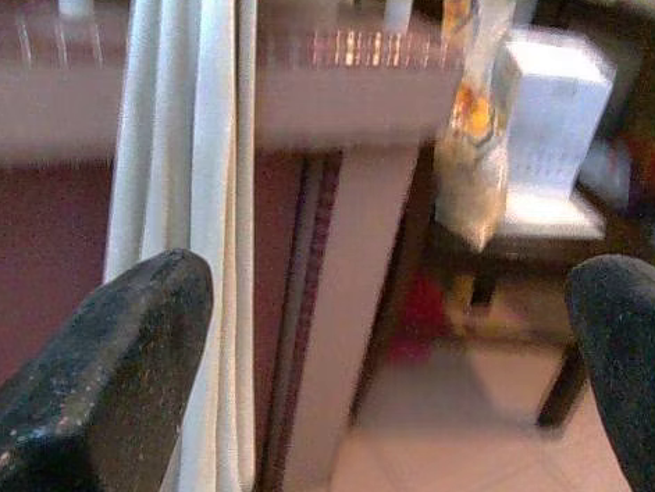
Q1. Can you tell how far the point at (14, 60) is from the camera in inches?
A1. 13.1 inches

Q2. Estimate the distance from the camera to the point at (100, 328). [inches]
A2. 2.8 inches

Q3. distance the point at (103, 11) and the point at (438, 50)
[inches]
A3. 10.5 inches

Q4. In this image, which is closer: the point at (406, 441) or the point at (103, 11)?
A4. the point at (103, 11)

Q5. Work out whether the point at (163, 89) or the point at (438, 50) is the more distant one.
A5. the point at (438, 50)

